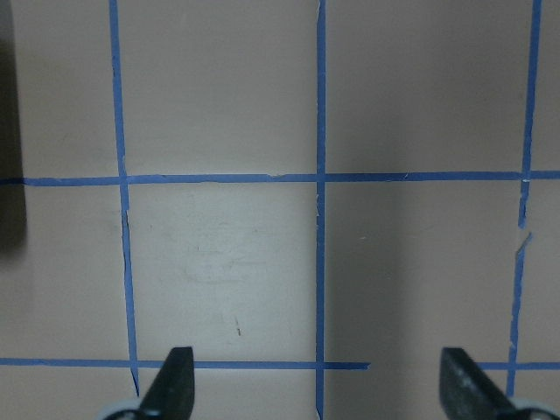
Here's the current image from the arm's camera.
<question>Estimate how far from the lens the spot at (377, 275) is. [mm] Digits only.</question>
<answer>499</answer>
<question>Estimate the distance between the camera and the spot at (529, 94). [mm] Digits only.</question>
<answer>466</answer>
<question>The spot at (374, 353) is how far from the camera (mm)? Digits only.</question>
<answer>512</answer>
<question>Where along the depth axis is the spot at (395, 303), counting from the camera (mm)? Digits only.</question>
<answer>503</answer>
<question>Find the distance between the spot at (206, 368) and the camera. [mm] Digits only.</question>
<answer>522</answer>
